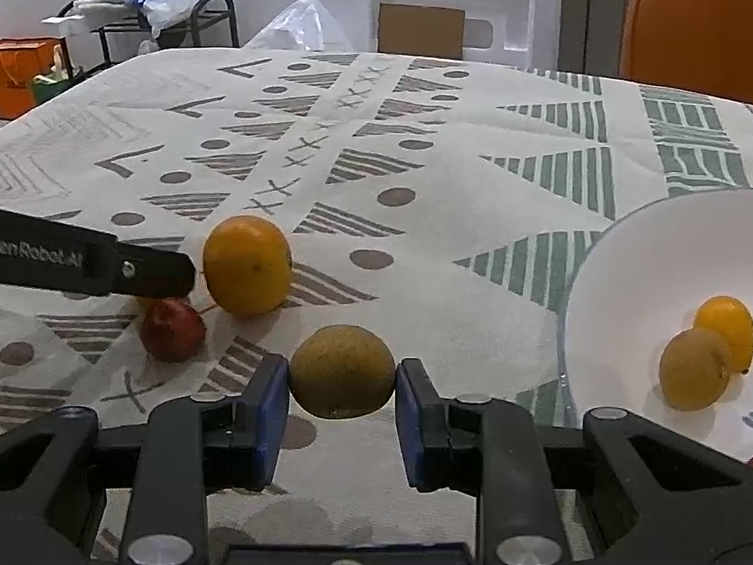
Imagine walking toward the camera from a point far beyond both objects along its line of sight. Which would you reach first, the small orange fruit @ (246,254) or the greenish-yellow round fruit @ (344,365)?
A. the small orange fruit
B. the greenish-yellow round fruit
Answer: A.
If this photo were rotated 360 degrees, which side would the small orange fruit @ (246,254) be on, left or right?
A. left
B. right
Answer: A.
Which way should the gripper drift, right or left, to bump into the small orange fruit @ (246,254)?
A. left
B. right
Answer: A.
